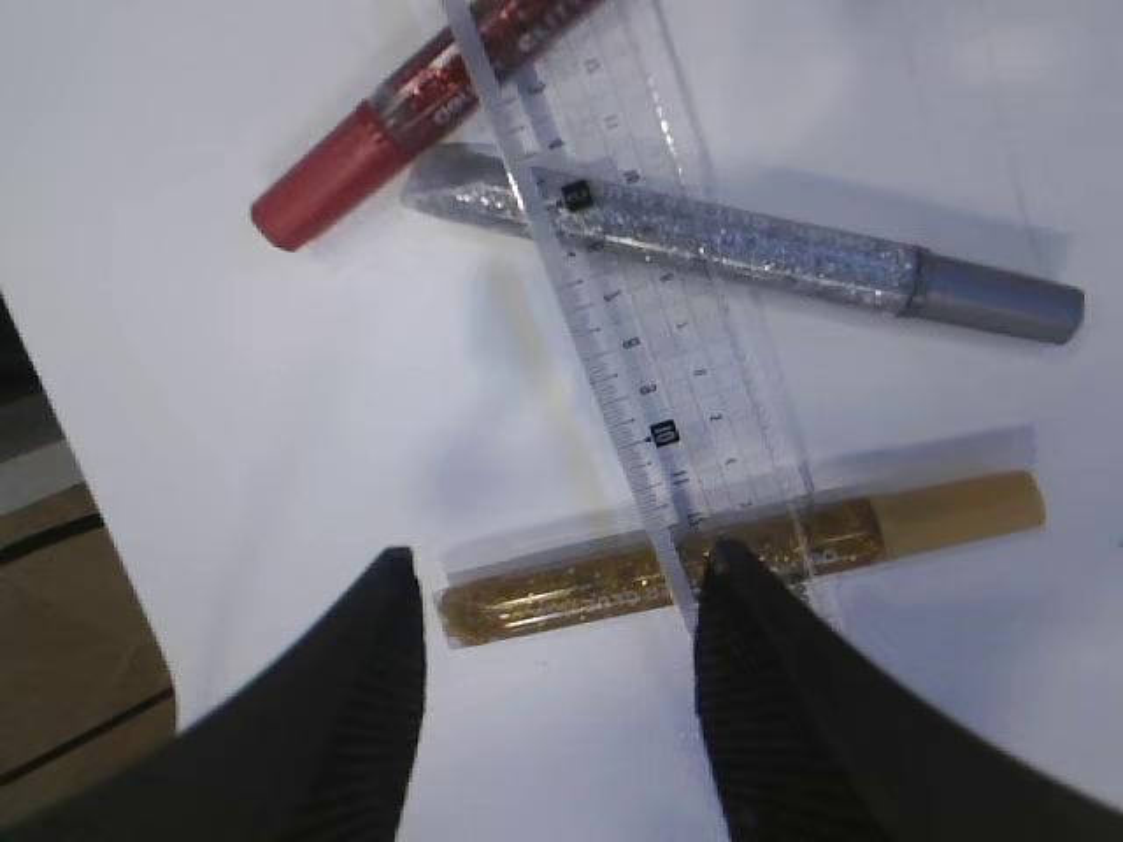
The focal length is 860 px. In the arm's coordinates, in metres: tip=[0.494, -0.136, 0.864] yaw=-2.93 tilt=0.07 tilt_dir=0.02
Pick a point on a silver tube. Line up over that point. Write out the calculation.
Silver tube: pixel (839, 267)
Where the gripper would land: (574, 373)
Offset right in the picture ≈ 0.051 m
Offset up in the picture ≈ 0.028 m
Picture right, in the arm's axes = (cos(yaw), sin(yaw)) = (cos(-2.93), sin(-2.93)) = (-0.978, -0.210)
Picture up, in the arm's axes = (-sin(yaw), cos(yaw)) = (0.210, -0.978)
Move = offset right * picture right + offset up * picture up = 0.051 * (-0.978, -0.210) + 0.028 * (0.210, -0.978) = (-0.044, -0.038) m
Goal = tip + move = (0.494, -0.136) + (-0.044, -0.038) = (0.450, -0.174) m
Length of the move = sqrt((-0.044)^2 + (-0.038)^2) = 0.058 m
Lined up before moving (within 0.02 m)? 0.058 >= 0.02, so no
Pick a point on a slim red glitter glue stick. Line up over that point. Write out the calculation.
Slim red glitter glue stick: pixel (414, 109)
Where the gripper would land: (574, 373)
Offset right in the picture ≈ -0.030 m
Offset up in the picture ≈ 0.056 m
Picture right, in the arm's axes = (cos(yaw), sin(yaw)) = (cos(-2.93), sin(-2.93)) = (-0.978, -0.210)
Picture up, in the arm's axes = (-sin(yaw), cos(yaw)) = (0.210, -0.978)
Move = offset right * picture right + offset up * picture up = -0.030 * (-0.978, -0.210) + 0.056 * (0.210, -0.978) = (0.041, -0.048) m
Goal = tip + move = (0.494, -0.136) + (0.041, -0.048) = (0.535, -0.184) m
Length of the move = sqrt(0.041^2 + (-0.048)^2) = 0.063 m
Lined up before moving (within 0.02 m)? 0.063 >= 0.02, so no
